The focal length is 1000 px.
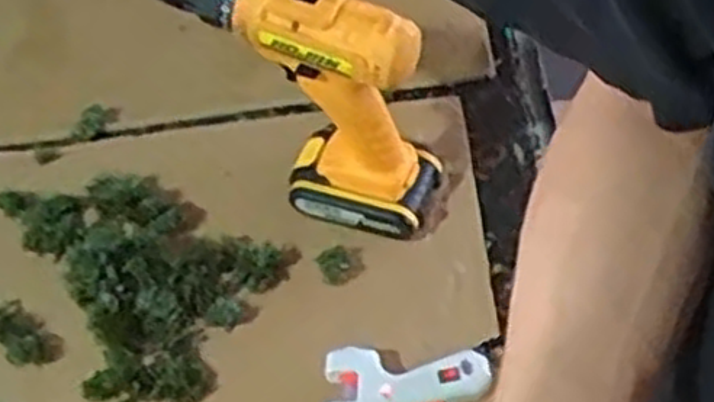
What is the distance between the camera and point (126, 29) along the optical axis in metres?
0.982

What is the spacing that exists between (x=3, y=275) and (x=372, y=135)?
320mm

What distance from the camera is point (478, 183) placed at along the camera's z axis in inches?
31.93

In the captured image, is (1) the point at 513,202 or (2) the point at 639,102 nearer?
(2) the point at 639,102

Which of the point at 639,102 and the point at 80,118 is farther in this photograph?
the point at 80,118

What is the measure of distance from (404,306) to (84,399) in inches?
9.49

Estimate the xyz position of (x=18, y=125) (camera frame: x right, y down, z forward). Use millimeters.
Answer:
(-296, -65, 953)

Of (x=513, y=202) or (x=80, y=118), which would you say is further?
(x=80, y=118)

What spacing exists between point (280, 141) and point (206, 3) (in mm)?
190

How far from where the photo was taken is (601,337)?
0.388m

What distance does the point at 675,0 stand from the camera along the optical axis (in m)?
0.337

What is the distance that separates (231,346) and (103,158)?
0.230m

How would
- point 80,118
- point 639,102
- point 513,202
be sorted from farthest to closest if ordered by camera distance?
point 80,118 > point 513,202 > point 639,102

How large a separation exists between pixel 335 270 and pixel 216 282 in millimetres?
90

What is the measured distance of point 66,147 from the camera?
3.034 feet

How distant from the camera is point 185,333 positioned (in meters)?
0.763

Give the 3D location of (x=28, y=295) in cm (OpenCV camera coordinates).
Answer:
(-25.2, 7.5, 82.4)

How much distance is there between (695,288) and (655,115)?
0.077 meters

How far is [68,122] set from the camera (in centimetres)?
95.1

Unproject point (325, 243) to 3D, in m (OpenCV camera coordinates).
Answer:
(-0.023, 0.033, 0.792)

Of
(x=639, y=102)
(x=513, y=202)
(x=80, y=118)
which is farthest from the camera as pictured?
(x=80, y=118)

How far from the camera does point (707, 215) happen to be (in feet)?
1.360

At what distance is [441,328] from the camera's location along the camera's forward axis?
75.2 cm
